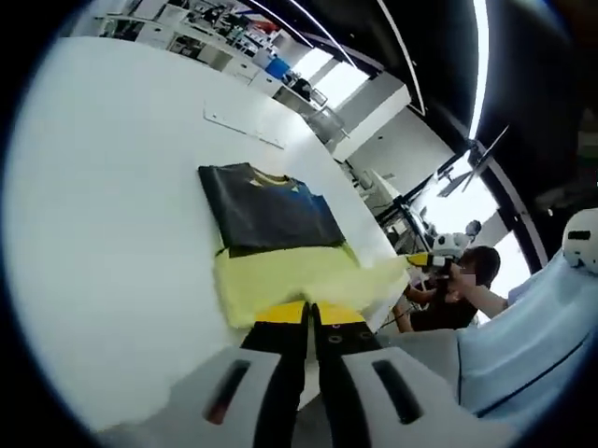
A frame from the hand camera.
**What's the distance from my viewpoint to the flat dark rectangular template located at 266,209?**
331 millimetres

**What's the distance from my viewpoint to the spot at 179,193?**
235 millimetres

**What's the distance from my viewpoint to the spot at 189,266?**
191 millimetres

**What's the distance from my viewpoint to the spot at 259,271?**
258 millimetres

